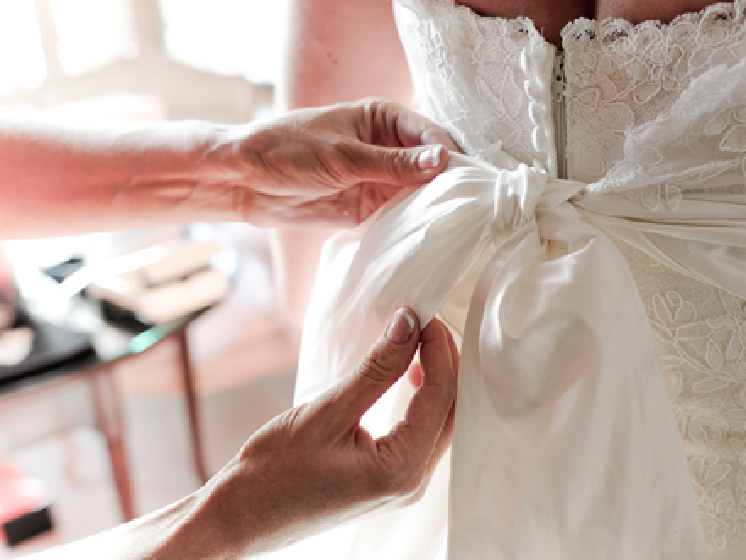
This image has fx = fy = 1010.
<question>Judging by the image, how wide do you think the dress zipper is (cm)? Roughly is fine. Answer in a sentence.</question>
<answer>Width-wise, the dress zipper comes in at 1 cm.</answer>
<question>Measure the knotted bow at <577, 413> to the dress zipper at <560, 117>, straight line. Report lengths in cm. Roughly is fine. Answer in a sentence.</question>
<answer>Taking depth into account, the knotted bow at <577, 413> and the dress zipper at <560, 117> are 23 cm apart.</answer>
<question>please estimate depth for the dress zipper
Report lengths in cm. Roughly is fine. Answer in a sentence.</question>
<answer>From where the picture was taken, the dress zipper is about 77 cm away.</answer>
<question>Depth of the knotted bow at <577, 413> from the viewer (cm)? Roughly is fine. Answer in a sentence.</question>
<answer>The depth of the knotted bow at <577, 413> is 71 cm.</answer>
